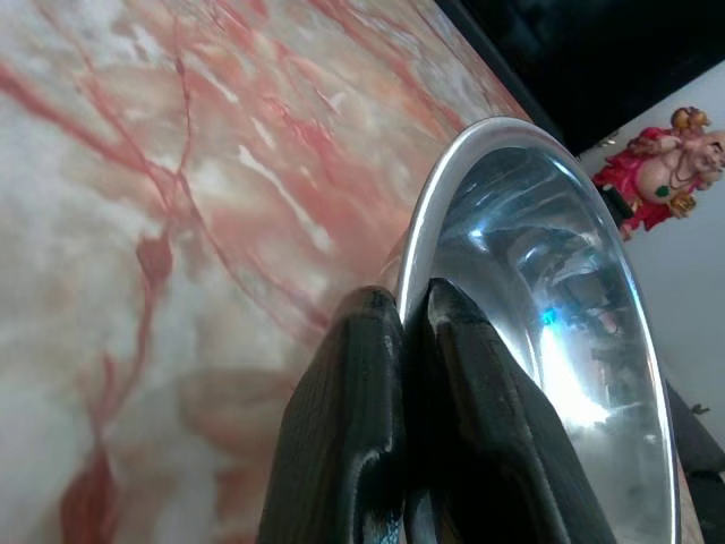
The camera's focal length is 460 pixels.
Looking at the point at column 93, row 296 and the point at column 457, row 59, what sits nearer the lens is the point at column 93, row 296.
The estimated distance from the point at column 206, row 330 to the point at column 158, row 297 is 2.3 cm.
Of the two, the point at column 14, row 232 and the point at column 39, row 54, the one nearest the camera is the point at column 14, row 232.
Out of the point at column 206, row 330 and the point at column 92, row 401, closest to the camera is the point at column 92, row 401.
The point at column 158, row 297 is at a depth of 17.8 cm.
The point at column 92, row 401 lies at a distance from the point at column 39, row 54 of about 15.2 cm.
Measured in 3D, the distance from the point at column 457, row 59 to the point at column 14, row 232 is 65.1 cm.
